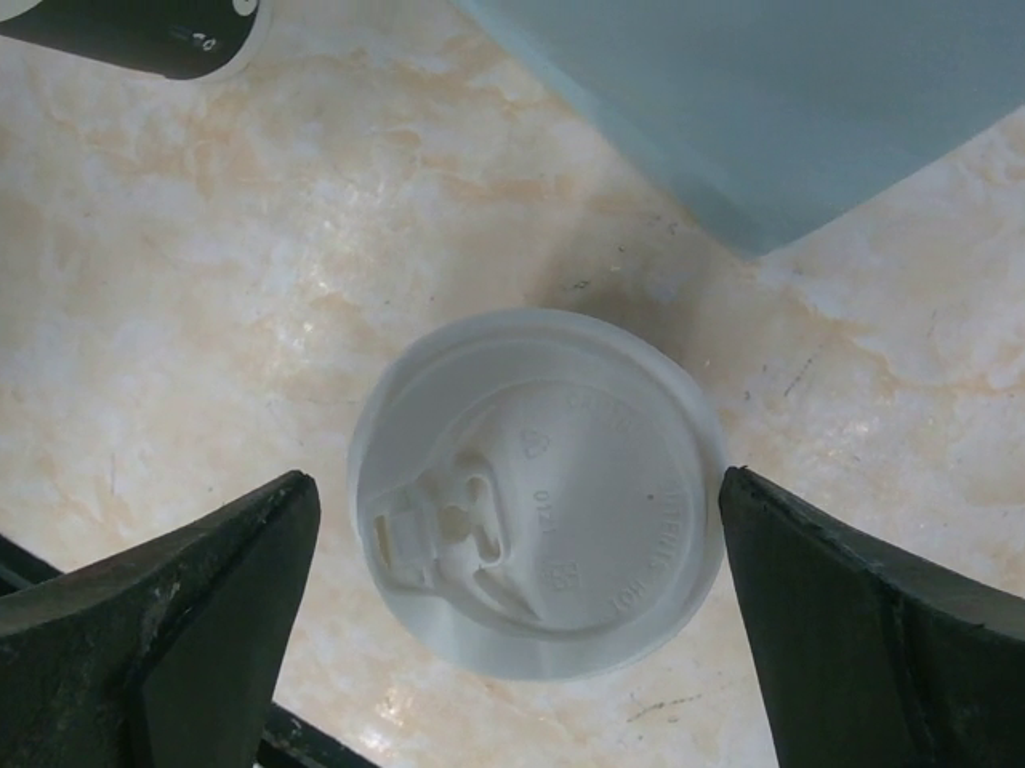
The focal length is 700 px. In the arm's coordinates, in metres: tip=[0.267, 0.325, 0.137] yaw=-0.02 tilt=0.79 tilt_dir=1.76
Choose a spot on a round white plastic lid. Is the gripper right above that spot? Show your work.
Round white plastic lid: at (538, 448)
Going straight down, the gripper lands at: (521, 480)
Error right in the image ≈ 0.004 m
Error up in the image ≈ 0.008 m
Image right, in the arm's axes = (cos(yaw), sin(yaw)) = (cos(-0.02), sin(-0.02)) = (1.000, -0.020)
Image up, in the arm's axes = (-sin(yaw), cos(yaw)) = (0.020, 1.000)
Move = error right × image right + error up × image up = 0.004 × (1.000, -0.020) + 0.008 × (0.020, 1.000) = (0.004, 0.008) m
Goal = tip + move = (0.267, 0.325) + (0.004, 0.008) = (0.271, 0.333) m
Length of the move = √(0.004² + 0.008²) = 0.009 m
Lined up (within 0.02 m)? 0.009 < 0.02, so yes
